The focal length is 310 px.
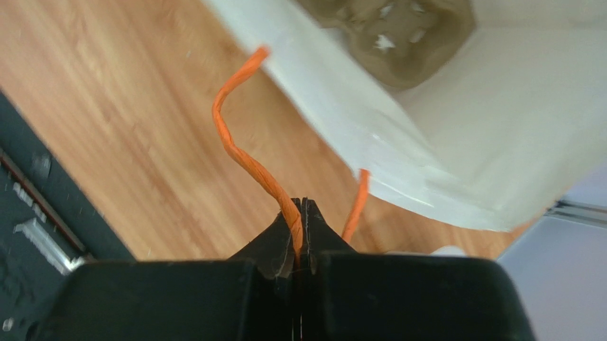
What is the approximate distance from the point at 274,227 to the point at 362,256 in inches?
2.82

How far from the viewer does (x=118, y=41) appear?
0.301 metres

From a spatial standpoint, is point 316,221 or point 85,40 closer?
point 316,221

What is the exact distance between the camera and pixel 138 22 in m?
0.306

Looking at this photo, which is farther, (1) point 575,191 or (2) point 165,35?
(1) point 575,191

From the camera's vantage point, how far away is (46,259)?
0.295m

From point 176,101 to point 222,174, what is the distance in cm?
9.4

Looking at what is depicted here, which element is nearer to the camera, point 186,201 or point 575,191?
point 186,201

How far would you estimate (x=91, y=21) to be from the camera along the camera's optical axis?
291 millimetres

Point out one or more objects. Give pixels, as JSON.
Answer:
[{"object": "orange handle", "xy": [242, 153]}]

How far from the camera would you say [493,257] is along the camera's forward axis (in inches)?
21.72

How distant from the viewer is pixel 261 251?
8.2 cm

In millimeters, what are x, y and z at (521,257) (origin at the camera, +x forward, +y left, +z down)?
(611, -448, 179)

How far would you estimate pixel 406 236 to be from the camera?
46.8 centimetres

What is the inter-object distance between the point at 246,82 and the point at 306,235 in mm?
291

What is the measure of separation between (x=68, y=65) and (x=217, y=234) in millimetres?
227

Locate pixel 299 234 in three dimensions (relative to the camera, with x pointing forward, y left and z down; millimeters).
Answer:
(97, 0, 21)

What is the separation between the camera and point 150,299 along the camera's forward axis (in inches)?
1.24
